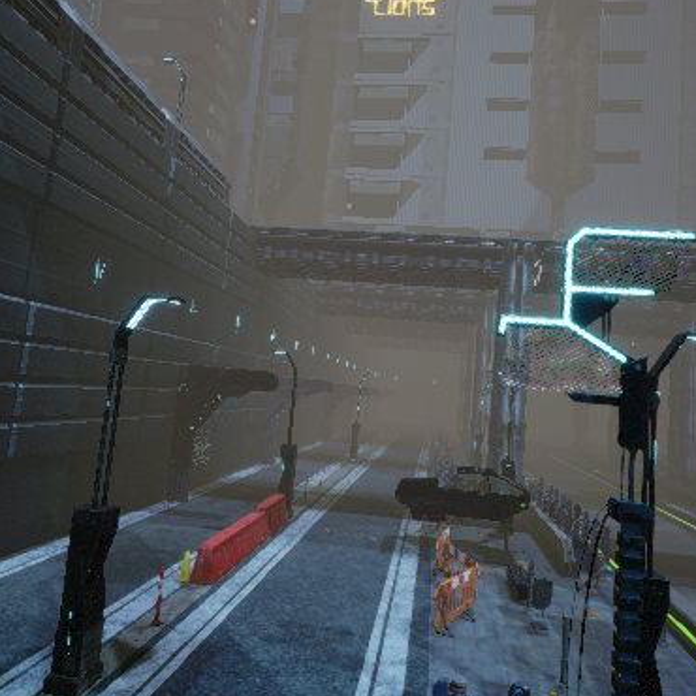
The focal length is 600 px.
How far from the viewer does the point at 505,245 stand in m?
28.2

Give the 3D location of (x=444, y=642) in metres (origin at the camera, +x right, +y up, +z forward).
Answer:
(1.82, -5.47, 11.50)

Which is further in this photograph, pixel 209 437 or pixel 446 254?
pixel 446 254

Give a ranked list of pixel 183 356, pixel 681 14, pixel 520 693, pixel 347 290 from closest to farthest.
pixel 520 693 < pixel 183 356 < pixel 347 290 < pixel 681 14

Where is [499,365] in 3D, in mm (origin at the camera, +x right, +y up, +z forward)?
(7013, -749, 27767)

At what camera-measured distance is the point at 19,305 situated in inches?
537

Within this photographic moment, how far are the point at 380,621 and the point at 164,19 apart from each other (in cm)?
6218

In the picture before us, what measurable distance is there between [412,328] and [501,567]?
42.3 m

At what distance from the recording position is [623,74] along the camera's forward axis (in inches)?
2649

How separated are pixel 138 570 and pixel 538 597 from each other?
8889 millimetres

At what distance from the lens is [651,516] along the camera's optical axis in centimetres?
634

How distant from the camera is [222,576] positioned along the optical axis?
14.2 meters

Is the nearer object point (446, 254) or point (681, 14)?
point (446, 254)

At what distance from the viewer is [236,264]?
2734 cm

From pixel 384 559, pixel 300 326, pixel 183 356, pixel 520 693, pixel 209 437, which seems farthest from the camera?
pixel 300 326

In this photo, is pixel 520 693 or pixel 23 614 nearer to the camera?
pixel 520 693

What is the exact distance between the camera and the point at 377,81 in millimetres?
71581

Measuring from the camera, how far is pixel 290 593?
44.2 ft

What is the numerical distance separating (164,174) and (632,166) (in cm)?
6191

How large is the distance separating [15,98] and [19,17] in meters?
1.70

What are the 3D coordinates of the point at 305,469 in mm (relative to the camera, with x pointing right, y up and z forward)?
(-2304, -6569, 33477)

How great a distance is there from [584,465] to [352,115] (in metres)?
49.4

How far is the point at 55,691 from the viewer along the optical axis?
27.9 feet
